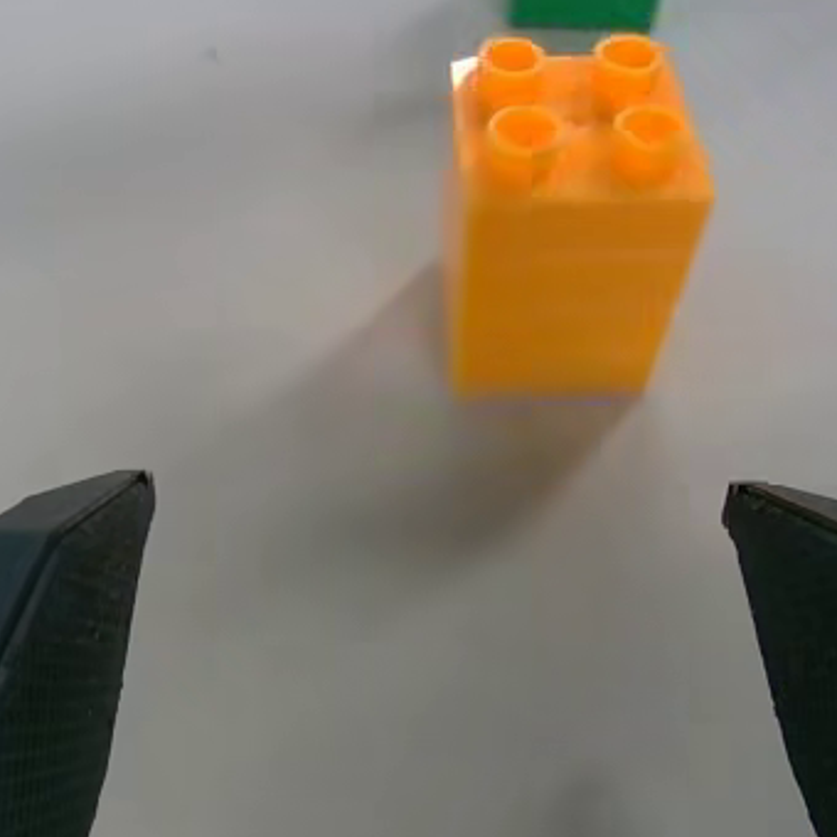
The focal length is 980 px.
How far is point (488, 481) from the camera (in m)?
0.139
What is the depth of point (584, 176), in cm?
12.7
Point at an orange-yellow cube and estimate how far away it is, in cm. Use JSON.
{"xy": [579, 176], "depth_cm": 12.7}
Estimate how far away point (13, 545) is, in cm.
7.3
